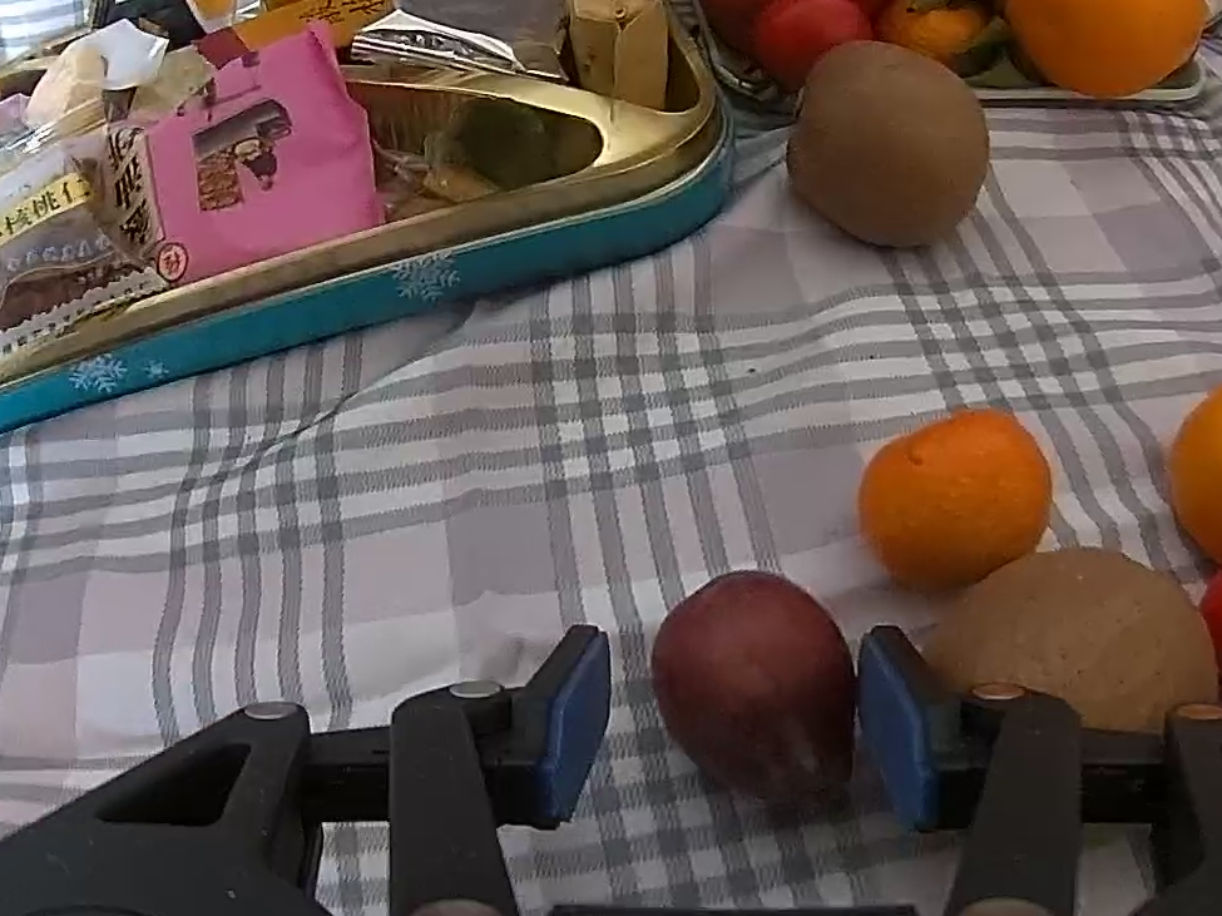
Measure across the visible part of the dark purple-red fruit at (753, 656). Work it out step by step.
Actual size: about 3.8 cm
Edges: (753, 570), (753, 798)
Apparent size = 798 - 570 = 228 px
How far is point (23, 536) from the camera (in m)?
0.197
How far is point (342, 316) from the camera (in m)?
0.229
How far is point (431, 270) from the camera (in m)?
0.228
